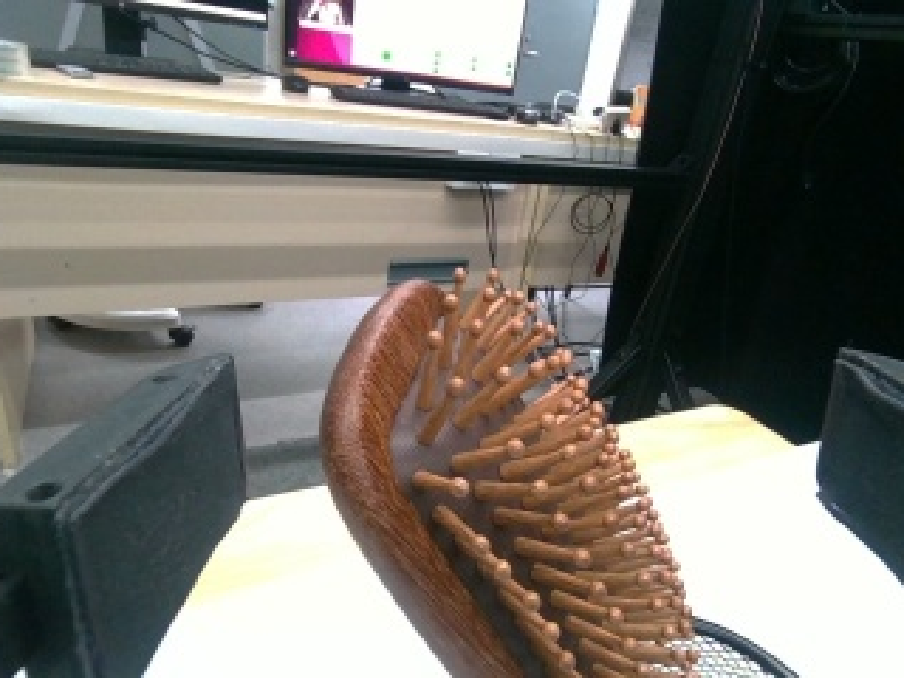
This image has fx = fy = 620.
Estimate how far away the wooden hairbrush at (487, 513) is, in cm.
10.2
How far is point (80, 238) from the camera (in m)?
1.121
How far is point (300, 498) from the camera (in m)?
0.390
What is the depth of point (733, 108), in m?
1.214
